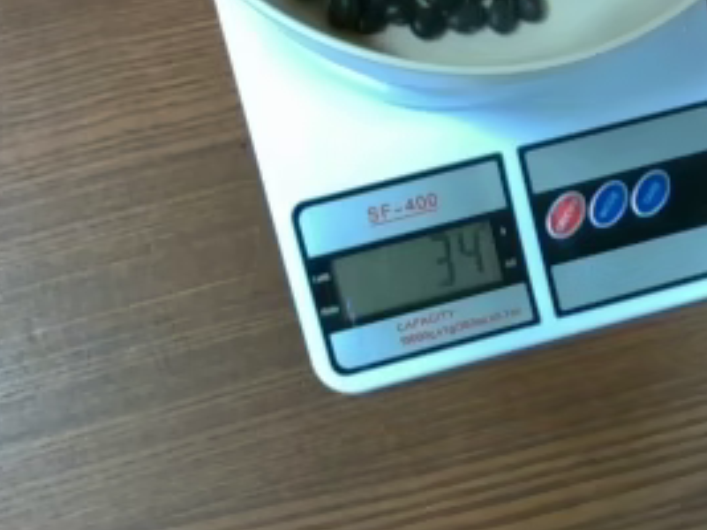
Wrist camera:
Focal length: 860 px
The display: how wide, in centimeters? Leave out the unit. 2.1
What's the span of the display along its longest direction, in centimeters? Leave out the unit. 5.0
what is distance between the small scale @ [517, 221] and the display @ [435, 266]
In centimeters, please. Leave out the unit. 3.0
